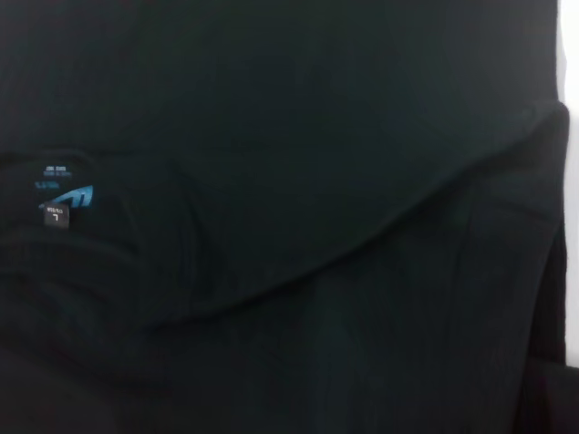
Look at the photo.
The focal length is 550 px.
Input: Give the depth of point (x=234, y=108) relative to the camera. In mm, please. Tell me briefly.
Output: From the viewpoint of this photo, point (x=234, y=108) is 308 mm away.
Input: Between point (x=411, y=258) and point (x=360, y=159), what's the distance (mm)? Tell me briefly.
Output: Taking depth into account, point (x=411, y=258) and point (x=360, y=159) are 57 mm apart.
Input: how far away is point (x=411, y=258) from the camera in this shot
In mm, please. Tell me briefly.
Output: Point (x=411, y=258) has a depth from the camera of 237 mm.
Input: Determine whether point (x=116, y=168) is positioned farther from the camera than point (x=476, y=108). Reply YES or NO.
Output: YES.
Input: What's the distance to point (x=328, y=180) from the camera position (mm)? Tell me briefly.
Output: In camera coordinates, point (x=328, y=180) has a depth of 267 mm.
